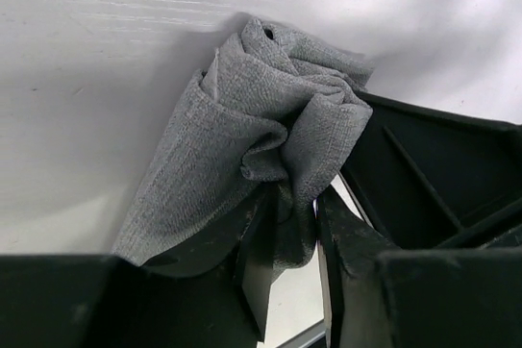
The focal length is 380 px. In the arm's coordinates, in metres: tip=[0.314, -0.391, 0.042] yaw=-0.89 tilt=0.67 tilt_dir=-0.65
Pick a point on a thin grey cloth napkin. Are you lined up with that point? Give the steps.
Thin grey cloth napkin: at (274, 112)
Where the gripper would land if lowered straight down: (295, 188)
Offset right in the image ~ -0.002 m
Offset up in the image ~ 0.034 m
Image right, in the arm's axes = (cos(yaw), sin(yaw)) = (cos(-0.89), sin(-0.89)) = (0.629, -0.777)
Image up, in the arm's axes = (-sin(yaw), cos(yaw)) = (0.777, 0.629)
Move = offset right * image right + offset up * image up = -0.002 * (0.629, -0.777) + 0.034 * (0.777, 0.629) = (0.025, 0.023) m
New position = tip + move = (0.314, -0.391) + (0.025, 0.023) = (0.339, -0.368) m
Length of the move = sqrt(0.025**2 + 0.023**2) = 0.034 m
Lined up (within 0.02 m)? 0.034 >= 0.02, so no
